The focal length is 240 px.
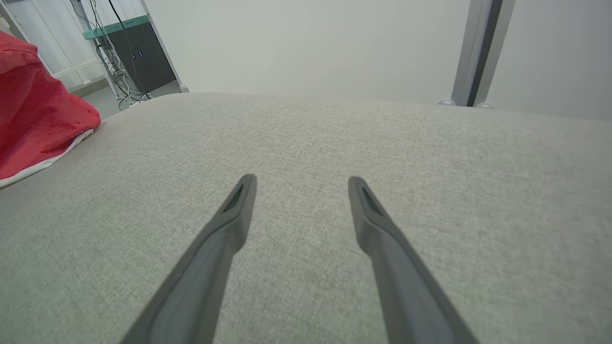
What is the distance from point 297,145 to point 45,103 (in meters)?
0.366

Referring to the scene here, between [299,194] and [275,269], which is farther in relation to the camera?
[299,194]

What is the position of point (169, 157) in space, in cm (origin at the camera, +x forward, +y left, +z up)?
(24.1, 14.0, 1.2)

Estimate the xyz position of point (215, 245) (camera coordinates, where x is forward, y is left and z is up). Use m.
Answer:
(0.071, 0.027, -0.023)

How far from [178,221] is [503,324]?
0.188 m

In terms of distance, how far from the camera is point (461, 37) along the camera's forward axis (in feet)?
1.420

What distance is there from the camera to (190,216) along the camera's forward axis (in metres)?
0.168

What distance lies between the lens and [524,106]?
44.0cm

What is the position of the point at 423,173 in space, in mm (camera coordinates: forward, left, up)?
(165, -84, -3)

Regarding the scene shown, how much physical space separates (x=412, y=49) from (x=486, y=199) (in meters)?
0.448

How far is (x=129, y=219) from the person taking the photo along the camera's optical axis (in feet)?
0.579

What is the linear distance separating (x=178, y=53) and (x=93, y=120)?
2.122 feet

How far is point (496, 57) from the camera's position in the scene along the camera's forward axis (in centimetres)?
42.5

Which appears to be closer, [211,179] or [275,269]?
[275,269]

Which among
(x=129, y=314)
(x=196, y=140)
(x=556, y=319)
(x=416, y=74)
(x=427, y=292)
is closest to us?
(x=427, y=292)

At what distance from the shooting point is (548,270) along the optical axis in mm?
103

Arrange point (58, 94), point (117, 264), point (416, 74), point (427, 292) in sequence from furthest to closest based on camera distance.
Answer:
point (416, 74) → point (58, 94) → point (117, 264) → point (427, 292)

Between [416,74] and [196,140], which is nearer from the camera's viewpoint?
[196,140]

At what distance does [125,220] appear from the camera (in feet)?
0.576

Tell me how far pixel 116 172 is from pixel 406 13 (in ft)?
1.789

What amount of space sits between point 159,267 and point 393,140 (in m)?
0.197

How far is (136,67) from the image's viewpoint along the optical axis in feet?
4.863

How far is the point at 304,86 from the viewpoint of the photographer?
2.185ft
